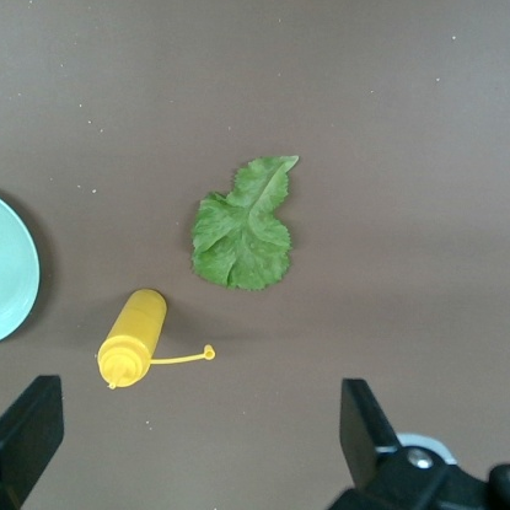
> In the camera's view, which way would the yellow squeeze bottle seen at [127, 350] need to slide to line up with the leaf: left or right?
right
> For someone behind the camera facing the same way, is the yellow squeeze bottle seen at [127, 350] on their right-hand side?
no
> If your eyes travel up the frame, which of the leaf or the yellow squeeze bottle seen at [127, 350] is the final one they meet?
the leaf
